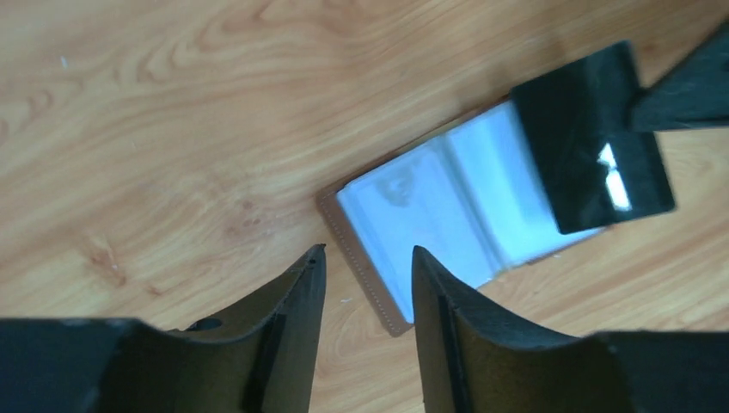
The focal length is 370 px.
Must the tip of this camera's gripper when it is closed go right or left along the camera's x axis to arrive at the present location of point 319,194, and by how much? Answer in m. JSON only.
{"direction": "left", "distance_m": 0.030}

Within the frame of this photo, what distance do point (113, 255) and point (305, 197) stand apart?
0.392 ft

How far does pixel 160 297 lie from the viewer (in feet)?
0.740

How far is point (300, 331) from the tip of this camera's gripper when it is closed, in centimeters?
6.3

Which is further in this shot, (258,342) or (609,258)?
(609,258)

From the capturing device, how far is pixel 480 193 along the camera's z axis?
0.224 meters

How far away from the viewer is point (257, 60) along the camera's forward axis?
216 mm

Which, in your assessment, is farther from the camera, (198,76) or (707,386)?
(198,76)

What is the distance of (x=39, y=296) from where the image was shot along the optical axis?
21.9 centimetres

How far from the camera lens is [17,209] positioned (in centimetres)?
21.2

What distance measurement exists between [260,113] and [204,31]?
55mm

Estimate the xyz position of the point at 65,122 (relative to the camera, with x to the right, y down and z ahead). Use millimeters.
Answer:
(-174, -50, 210)

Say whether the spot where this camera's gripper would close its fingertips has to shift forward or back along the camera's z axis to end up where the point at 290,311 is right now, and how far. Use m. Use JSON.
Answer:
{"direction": "back", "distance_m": 0.066}

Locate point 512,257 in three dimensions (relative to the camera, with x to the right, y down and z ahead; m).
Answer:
(0.088, 0.030, 0.231)

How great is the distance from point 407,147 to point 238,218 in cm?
11.1

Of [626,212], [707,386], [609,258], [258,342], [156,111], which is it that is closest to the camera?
[707,386]

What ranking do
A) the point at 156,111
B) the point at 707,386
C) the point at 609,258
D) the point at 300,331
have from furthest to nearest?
the point at 609,258
the point at 156,111
the point at 300,331
the point at 707,386

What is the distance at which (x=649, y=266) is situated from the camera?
0.838 feet

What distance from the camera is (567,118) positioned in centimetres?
18.2

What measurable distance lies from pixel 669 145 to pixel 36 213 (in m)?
0.399

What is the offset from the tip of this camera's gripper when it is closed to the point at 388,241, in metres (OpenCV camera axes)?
(0.012, 0.001, 0.074)

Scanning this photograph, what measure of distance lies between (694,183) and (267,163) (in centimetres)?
28.5

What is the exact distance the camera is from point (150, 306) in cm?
22.6

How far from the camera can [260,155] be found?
0.222m

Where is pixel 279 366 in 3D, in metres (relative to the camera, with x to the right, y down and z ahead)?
(-0.017, 0.029, 0.069)

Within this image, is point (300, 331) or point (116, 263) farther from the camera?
point (116, 263)

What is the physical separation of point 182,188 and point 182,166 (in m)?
0.013
